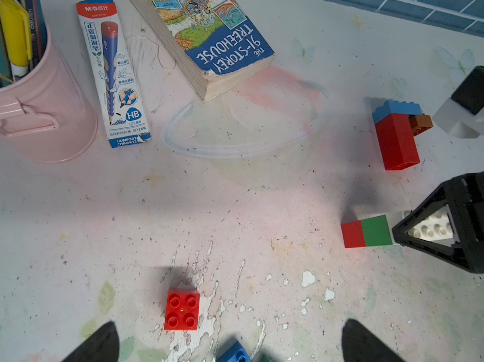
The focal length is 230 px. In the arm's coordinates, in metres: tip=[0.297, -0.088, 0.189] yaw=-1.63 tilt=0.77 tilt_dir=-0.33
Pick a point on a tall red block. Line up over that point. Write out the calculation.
Tall red block: at (395, 142)
Where the gripper would land: (191, 283)
Offset right in the picture ≈ 0.298 m
Offset up in the picture ≈ 0.184 m
Picture right, in the arm's axes = (cos(yaw), sin(yaw)) = (cos(-1.63), sin(-1.63)) = (-0.059, -0.998)
Picture up, in the arm's axes = (-sin(yaw), cos(yaw)) = (0.998, -0.059)
Move = offset right × picture right + offset up × picture up = 0.298 × (-0.059, -0.998) + 0.184 × (0.998, -0.059) = (0.166, -0.308) m
Goal = tip + move = (0.297, -0.088) + (0.166, -0.308) = (0.463, -0.396) m
Length of the move = √(0.166² + (-0.308)²) = 0.350 m
Lined up before moving (within 0.02 m)? 0.350 ≥ 0.02, so no
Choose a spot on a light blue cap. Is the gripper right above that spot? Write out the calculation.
Light blue cap: at (397, 110)
Where the gripper would land: (191, 283)
Offset right in the picture ≈ 0.308 m
Offset up in the picture ≈ 0.236 m
Picture right, in the arm's axes = (cos(yaw), sin(yaw)) = (cos(-1.63), sin(-1.63)) = (-0.059, -0.998)
Picture up, in the arm's axes = (-sin(yaw), cos(yaw)) = (0.998, -0.059)
Move = offset right × picture right + offset up × picture up = 0.308 × (-0.059, -0.998) + 0.236 × (0.998, -0.059) = (0.217, -0.321) m
Goal = tip + move = (0.297, -0.088) + (0.217, -0.321) = (0.514, -0.409) m
Length of the move = √(0.217² + (-0.321)²) = 0.387 m
Lined up (within 0.02 m)? 0.387 ≥ 0.02, so no
